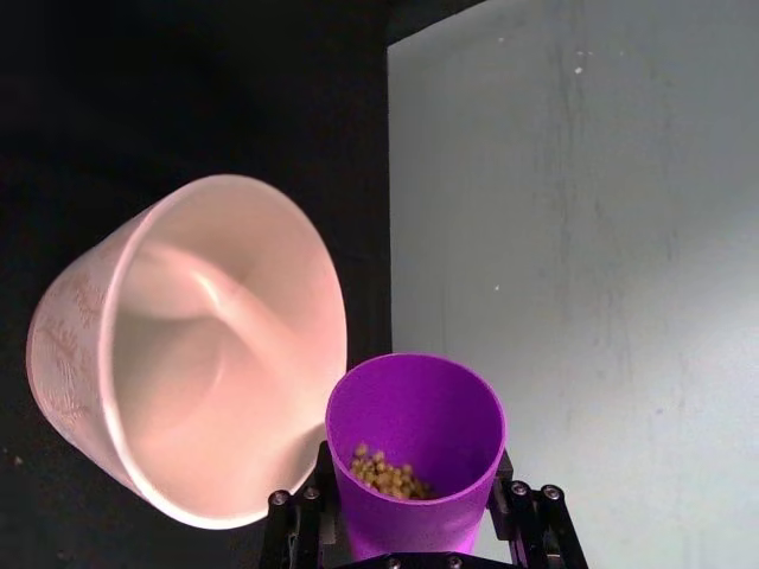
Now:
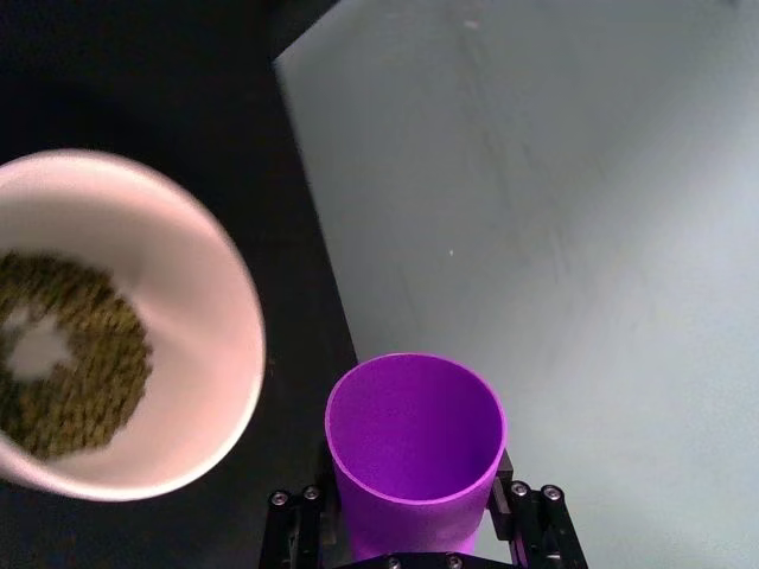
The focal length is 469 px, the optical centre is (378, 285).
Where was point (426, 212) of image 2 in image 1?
[482, 242]
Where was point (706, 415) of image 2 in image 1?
[709, 517]
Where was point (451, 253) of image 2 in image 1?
[496, 288]
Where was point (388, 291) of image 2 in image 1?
[424, 307]
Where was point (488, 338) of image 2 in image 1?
[510, 380]
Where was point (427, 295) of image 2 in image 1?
[462, 322]
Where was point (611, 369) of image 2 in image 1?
[625, 444]
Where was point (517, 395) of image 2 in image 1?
[525, 443]
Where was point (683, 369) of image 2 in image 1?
[698, 465]
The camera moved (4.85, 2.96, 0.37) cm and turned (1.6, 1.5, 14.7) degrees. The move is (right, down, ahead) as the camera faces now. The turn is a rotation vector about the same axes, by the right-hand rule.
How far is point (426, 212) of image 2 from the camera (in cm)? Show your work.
Same point in image 1: (482, 242)
Lens distortion: small
Corrected for the turn = (482, 242) rotated by (-1.6, -1.5, -14.7) degrees = (457, 232)
Disparity in x = 457 - 426 = 31 px
Pixels from centre = 457 - 378 = 79 px
Depth = (focal length * move right - pixels from centre * move ahead) / disparity = (469 * 4.85 - 79 * 0.37) / 31 = (2274.65 - 29.23) / 31 = 2245.42 / 31 = 72.4 cm
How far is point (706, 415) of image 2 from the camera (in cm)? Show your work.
Same point in image 1: (709, 517)
Lens distortion: small
Corrected for the turn = (709, 517) rotated by (-1.6, -1.5, -14.7) degrees = (744, 439)
Disparity in x = 744 - 706 = 38 px
Pixels from centre = 744 - 378 = 366 px
Depth = (focal length * move right - pixels from centre * move ahead) / disparity = (469 * 4.85 - 366 * 0.37) / 38 = (2274.65 - 135.42) / 38 = 2139.23 / 38 = 56.3 cm
